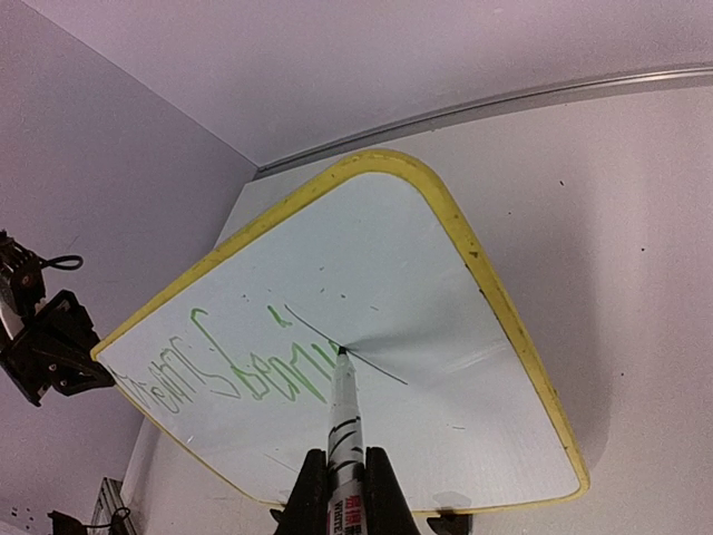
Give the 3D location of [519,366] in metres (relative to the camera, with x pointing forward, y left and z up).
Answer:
(0.123, -0.060, -0.034)

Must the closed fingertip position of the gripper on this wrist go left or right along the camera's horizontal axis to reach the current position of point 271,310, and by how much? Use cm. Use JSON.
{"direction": "left", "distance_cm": 3.2}

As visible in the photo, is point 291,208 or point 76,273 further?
point 76,273

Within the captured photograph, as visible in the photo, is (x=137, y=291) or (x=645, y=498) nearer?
(x=645, y=498)

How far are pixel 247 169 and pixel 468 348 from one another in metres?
0.77

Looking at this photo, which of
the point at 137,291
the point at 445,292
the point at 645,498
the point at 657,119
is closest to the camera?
the point at 445,292

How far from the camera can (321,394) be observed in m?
0.17

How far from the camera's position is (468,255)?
0.348 feet

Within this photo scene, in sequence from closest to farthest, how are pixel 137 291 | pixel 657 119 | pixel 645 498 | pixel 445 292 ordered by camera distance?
pixel 445 292, pixel 645 498, pixel 657 119, pixel 137 291

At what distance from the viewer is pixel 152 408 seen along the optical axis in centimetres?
26.6

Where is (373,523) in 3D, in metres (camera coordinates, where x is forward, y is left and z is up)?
(0.063, -0.005, -0.049)

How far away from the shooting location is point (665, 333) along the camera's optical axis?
180 millimetres

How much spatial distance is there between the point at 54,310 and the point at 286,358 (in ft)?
0.90

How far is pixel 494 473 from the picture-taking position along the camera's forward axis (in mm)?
165

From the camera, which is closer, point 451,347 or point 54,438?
point 451,347

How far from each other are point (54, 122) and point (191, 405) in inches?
24.80

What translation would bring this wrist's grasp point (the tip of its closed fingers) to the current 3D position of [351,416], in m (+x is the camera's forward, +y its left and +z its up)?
(0.011, 0.001, 0.009)

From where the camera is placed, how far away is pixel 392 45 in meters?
0.40

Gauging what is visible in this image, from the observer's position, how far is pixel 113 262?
621mm

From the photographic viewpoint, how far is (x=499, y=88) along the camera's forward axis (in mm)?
392

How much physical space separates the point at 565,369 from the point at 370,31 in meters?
0.40

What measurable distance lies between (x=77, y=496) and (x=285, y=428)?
707mm

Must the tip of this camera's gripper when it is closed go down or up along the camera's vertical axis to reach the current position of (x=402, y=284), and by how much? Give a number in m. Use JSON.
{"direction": "up", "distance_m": 0.046}

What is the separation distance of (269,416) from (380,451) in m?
0.13

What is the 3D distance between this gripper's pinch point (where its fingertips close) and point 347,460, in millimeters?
8

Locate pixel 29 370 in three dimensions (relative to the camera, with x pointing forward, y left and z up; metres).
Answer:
(0.249, 0.280, -0.089)

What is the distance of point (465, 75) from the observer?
397 millimetres
